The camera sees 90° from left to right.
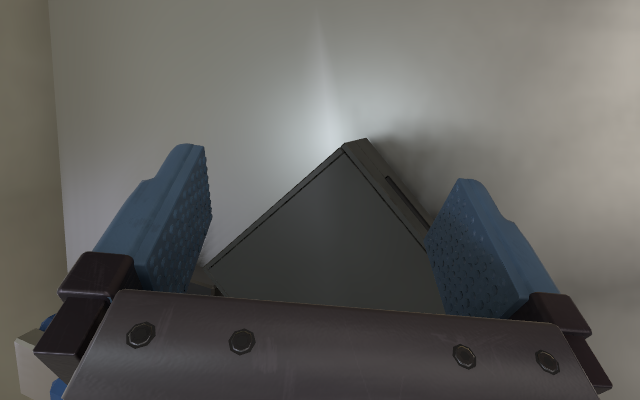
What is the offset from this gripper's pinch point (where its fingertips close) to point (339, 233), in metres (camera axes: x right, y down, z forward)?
(0.014, 0.030, 0.148)

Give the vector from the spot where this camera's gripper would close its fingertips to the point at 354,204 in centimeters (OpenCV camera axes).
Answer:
(2.6, 0.4, 13.8)

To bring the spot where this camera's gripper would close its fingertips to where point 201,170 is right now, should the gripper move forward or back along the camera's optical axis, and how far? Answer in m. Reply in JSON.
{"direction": "back", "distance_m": 0.019}

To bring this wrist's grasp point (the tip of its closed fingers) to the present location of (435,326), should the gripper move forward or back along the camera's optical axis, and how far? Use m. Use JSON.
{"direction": "back", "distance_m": 0.064}

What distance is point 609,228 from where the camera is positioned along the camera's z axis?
31.4 cm

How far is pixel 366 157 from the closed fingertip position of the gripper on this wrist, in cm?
16.6

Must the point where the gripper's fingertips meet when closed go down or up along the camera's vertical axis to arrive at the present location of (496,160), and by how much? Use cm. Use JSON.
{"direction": "up", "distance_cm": 4.0}

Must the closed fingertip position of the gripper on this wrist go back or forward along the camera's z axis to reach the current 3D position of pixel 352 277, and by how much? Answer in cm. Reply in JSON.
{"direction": "forward", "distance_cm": 15.3}

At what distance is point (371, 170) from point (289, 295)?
5.63 inches

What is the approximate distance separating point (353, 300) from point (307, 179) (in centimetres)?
11.7

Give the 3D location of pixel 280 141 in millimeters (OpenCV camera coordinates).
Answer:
(-49, -72, 394)

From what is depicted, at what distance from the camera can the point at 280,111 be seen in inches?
15.18

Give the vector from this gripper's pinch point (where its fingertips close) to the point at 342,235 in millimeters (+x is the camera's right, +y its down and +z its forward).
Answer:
(16, 31, 147)

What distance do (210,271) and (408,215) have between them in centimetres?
20.6

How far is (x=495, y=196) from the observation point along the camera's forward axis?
33.7 cm

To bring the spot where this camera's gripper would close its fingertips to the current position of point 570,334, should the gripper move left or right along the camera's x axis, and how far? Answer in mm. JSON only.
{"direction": "right", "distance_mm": 58}

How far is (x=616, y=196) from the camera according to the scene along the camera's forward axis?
1.006 ft

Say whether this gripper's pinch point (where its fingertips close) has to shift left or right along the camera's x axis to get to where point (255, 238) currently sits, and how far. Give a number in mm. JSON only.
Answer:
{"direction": "left", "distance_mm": 65}

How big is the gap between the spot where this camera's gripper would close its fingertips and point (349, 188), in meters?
0.138

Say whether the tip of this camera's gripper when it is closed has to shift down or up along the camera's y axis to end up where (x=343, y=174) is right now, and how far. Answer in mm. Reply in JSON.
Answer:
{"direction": "up", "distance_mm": 21}
